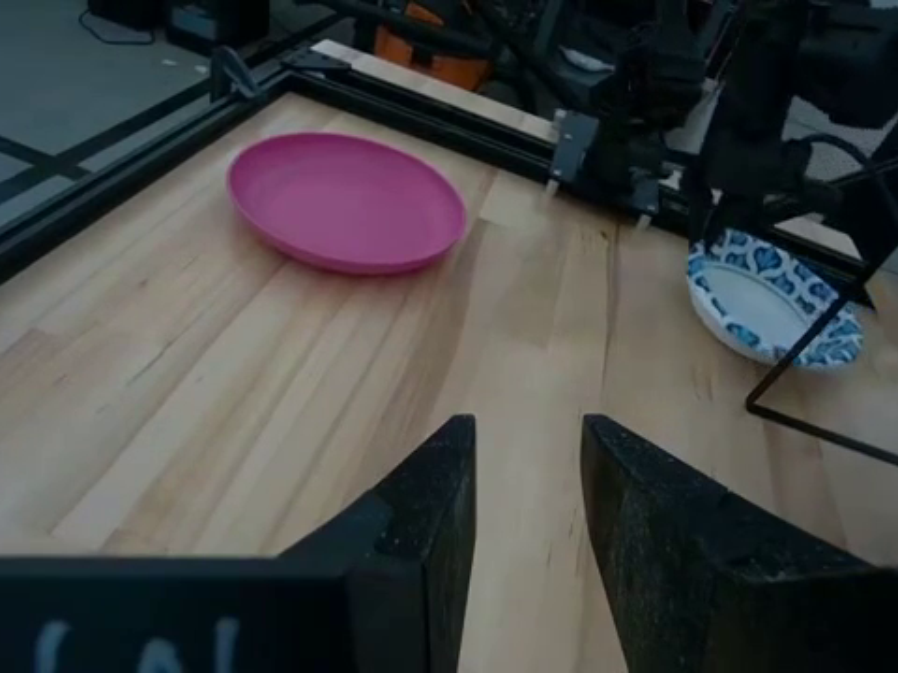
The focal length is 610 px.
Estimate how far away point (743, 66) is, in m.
0.470
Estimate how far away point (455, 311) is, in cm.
47.4
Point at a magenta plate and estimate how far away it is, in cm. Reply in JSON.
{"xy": [339, 197], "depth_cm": 53.6}
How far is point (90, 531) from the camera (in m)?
0.283
